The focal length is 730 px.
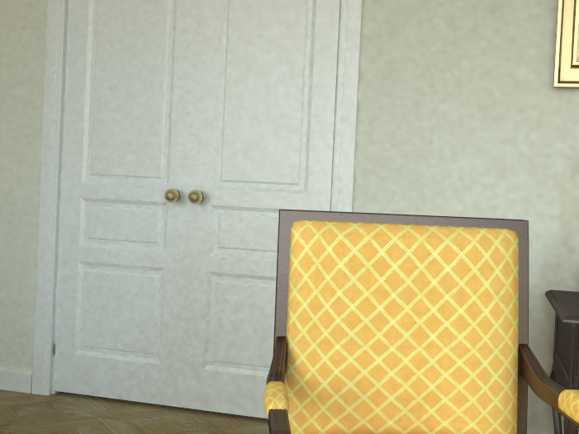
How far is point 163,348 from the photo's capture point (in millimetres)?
3653

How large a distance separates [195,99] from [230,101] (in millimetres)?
178

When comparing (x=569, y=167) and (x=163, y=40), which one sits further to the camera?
(x=163, y=40)

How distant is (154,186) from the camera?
363 cm

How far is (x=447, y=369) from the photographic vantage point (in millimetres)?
1859

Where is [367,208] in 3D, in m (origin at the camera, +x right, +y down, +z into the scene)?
(0.36, -0.04, 3.36)

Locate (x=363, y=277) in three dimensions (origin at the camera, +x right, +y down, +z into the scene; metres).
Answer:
(0.19, 0.15, 1.86)

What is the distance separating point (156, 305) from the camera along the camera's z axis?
3.66m

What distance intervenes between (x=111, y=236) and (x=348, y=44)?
1.52 metres

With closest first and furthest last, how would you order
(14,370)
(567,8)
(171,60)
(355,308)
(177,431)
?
(355,308) → (567,8) → (177,431) → (171,60) → (14,370)

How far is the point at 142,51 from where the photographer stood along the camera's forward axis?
3.63 m

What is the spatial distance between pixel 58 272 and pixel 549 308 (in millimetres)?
2402

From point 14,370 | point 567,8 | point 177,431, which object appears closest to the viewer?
point 567,8

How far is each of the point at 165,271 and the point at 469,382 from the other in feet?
6.81

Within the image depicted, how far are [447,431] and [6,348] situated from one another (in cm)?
276

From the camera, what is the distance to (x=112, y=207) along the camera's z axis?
146 inches

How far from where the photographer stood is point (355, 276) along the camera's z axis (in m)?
1.86

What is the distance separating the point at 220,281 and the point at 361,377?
1.80 metres

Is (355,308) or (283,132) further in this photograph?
(283,132)

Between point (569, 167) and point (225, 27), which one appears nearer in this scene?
point (569, 167)

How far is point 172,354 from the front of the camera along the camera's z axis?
3643 mm

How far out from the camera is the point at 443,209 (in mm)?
3274

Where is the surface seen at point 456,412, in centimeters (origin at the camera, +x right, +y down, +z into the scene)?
(42, 49, 186)
